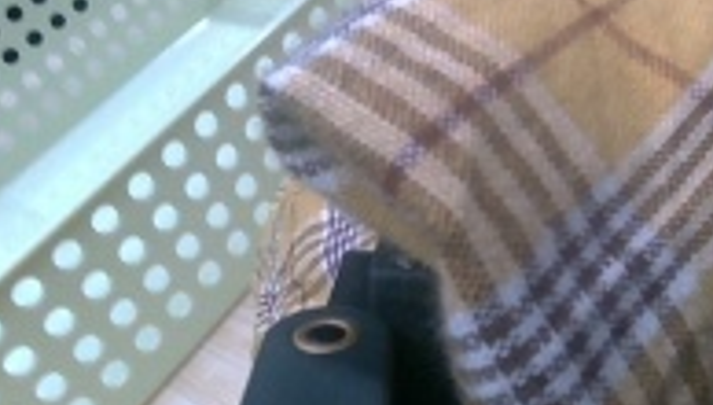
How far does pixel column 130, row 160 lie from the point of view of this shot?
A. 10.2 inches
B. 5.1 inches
A.
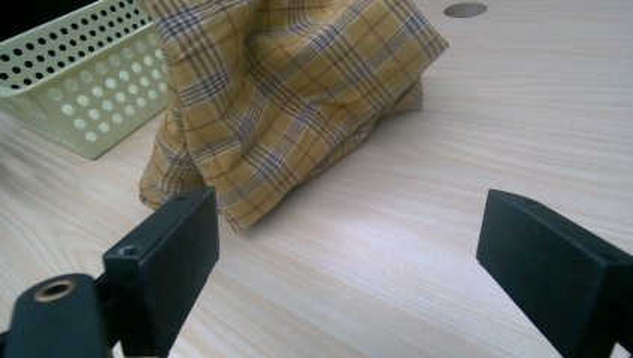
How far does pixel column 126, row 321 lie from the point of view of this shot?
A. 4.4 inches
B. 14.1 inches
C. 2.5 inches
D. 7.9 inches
C.
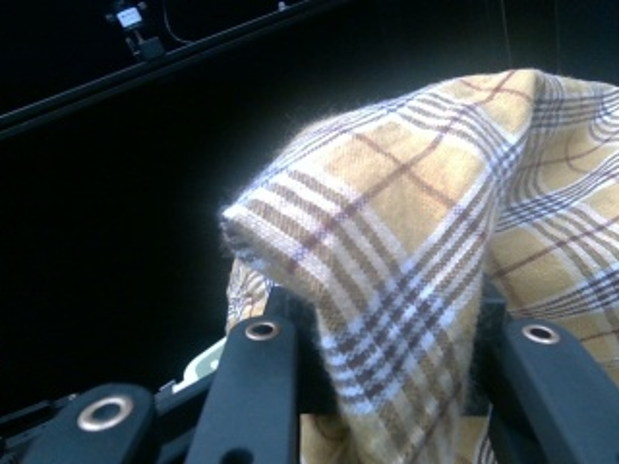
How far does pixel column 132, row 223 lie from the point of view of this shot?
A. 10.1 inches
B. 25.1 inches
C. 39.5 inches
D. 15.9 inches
C.
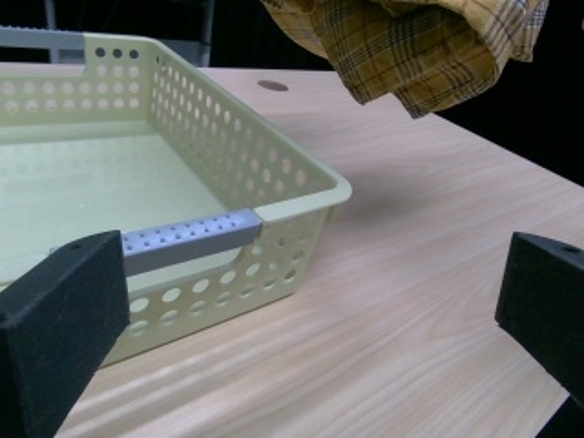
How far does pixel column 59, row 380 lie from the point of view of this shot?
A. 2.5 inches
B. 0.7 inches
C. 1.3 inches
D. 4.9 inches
A.
